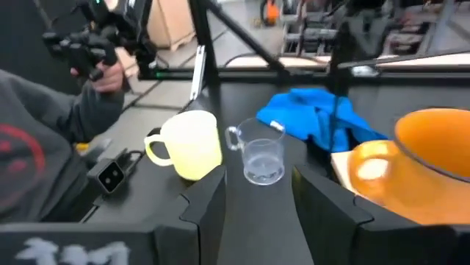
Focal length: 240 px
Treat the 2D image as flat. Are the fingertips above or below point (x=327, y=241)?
above
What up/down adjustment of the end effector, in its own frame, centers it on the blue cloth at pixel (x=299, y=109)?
down by 7.7 centimeters
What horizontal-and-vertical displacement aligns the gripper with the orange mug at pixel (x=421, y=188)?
right by 15.2 centimeters, then down by 6.2 centimeters
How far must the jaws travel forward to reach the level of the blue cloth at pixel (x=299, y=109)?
around 40.1 centimeters
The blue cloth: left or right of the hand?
right
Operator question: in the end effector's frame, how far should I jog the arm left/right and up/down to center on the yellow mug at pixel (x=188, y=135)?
left by 8.3 centimeters, then down by 7.3 centimeters
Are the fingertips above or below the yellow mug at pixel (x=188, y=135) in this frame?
below
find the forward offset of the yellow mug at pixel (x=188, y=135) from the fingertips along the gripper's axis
around 23.4 centimeters
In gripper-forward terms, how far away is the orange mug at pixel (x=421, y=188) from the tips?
around 8.0 centimeters
